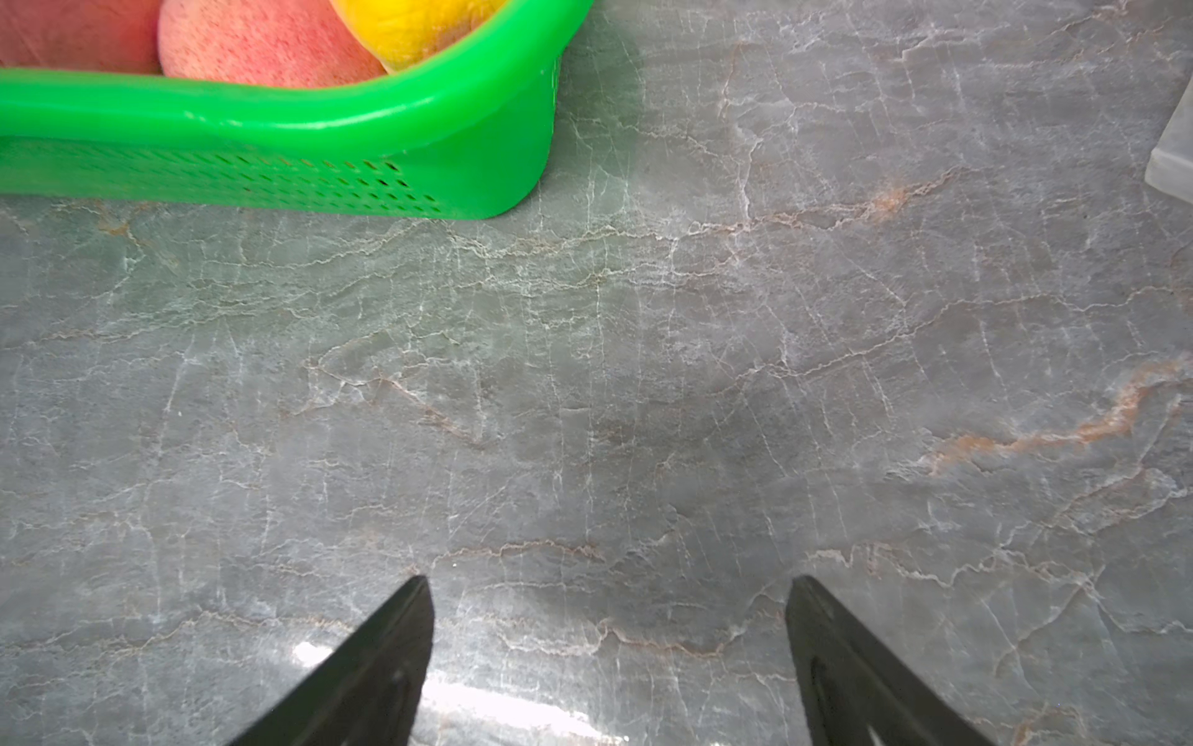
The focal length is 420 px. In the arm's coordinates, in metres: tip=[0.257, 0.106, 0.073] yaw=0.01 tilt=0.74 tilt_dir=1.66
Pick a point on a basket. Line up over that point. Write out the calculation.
Basket: pixel (429, 141)
Spot straight below the gripper: (617, 560)
Gap right in the picture ≈ -0.043 m
Gap up in the picture ≈ 0.099 m
Picture right, in the arm's axes = (cos(yaw), sin(yaw)) = (cos(0.01), sin(0.01)) = (1.000, 0.010)
Picture up, in the arm's axes = (-sin(yaw), cos(yaw)) = (-0.010, 1.000)
Move = gap right · picture right + gap up · picture up = -0.043 · (1.000, 0.010) + 0.099 · (-0.010, 1.000) = (-0.044, 0.099) m
Goal = tip + move = (0.257, 0.106) + (-0.044, 0.099) = (0.213, 0.205) m
Distance to move = √((-0.044)² + 0.099²) = 0.108 m
Lined up already (within 0.02 m)? 0.108 ≥ 0.02, so no
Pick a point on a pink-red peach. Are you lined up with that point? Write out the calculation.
Pink-red peach: pixel (258, 42)
Spot straight below the gripper: (617, 560)
Gap right in the picture ≈ -0.111 m
Gap up in the picture ≈ 0.148 m
Picture right, in the arm's axes = (cos(yaw), sin(yaw)) = (cos(0.01), sin(0.01)) = (1.000, 0.010)
Picture up, in the arm's axes = (-sin(yaw), cos(yaw)) = (-0.010, 1.000)
Move = gap right · picture right + gap up · picture up = -0.111 · (1.000, 0.010) + 0.148 · (-0.010, 1.000) = (-0.112, 0.147) m
Goal = tip + move = (0.257, 0.106) + (-0.112, 0.147) = (0.145, 0.253) m
Distance to move = √((-0.112)² + 0.147²) = 0.185 m
Lined up (within 0.02 m)? 0.185 ≥ 0.02, so no
